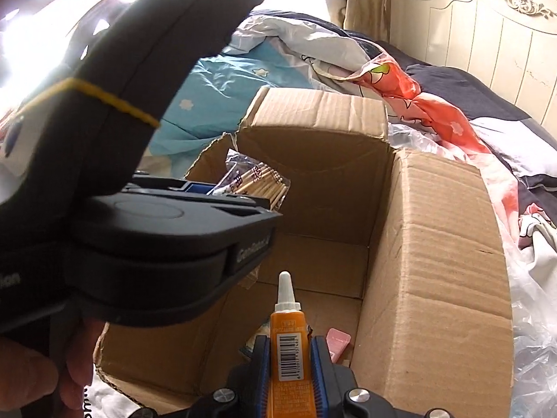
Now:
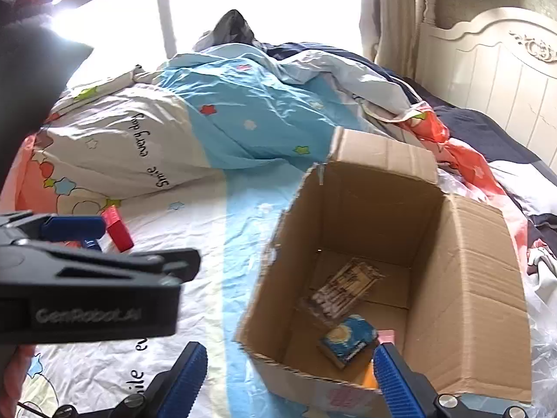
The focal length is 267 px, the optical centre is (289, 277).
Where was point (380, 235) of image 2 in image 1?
[321, 210]
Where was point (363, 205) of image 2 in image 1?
[291, 176]
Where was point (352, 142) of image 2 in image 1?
[274, 101]
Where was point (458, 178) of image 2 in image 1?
[432, 136]
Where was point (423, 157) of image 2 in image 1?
[368, 108]
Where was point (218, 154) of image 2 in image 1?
[158, 140]
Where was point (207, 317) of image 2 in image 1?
hidden
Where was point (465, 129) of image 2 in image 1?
[442, 86]
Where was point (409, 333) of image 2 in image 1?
[357, 333]
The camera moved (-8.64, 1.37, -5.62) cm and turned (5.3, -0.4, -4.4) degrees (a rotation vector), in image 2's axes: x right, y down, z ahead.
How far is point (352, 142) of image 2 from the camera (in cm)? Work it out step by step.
Same point in image 1: (274, 101)
Lens distortion: too large to triangulate
Depth: about 31.2 cm
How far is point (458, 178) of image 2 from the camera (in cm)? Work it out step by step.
Same point in image 1: (432, 136)
Lens distortion: too large to triangulate
Depth: about 50.3 cm
